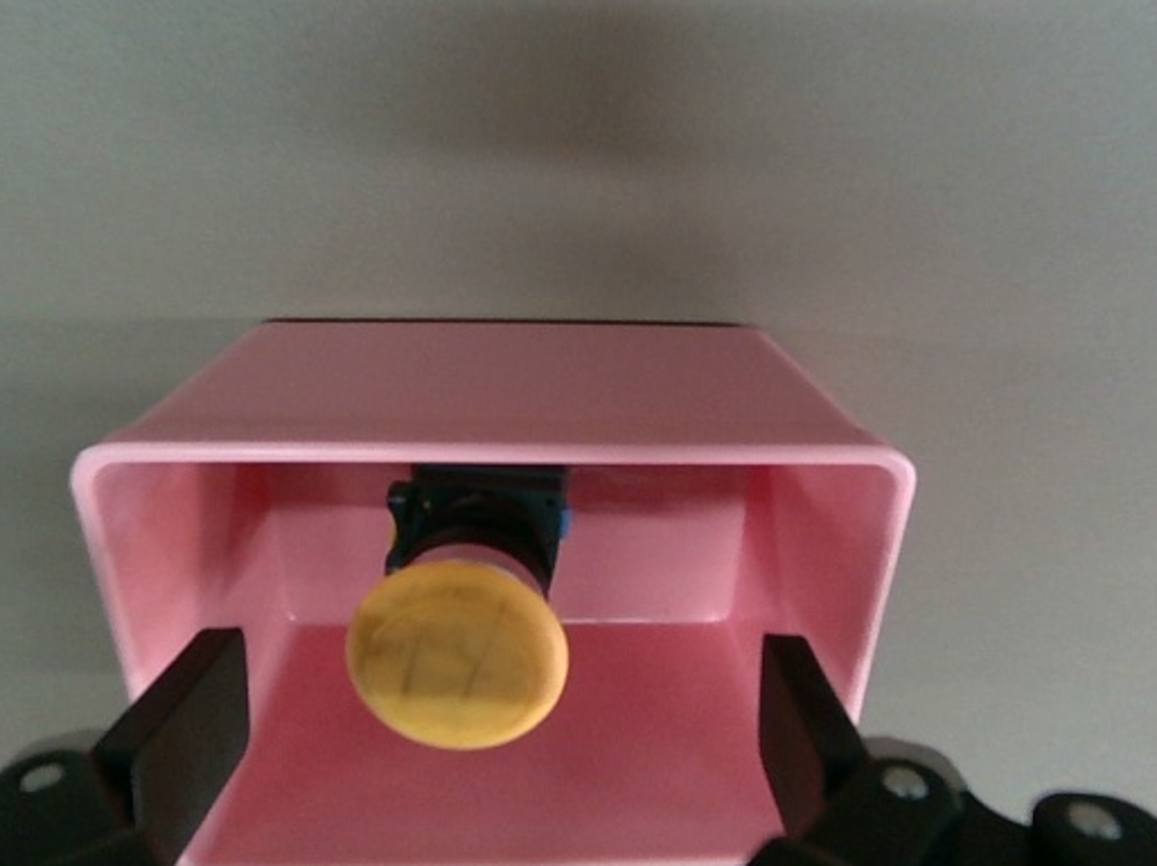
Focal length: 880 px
Q1. Teleop here, how wide is the yellow button so I can set the jaws? (in inches) Return JSON.
A1. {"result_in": 1.5}

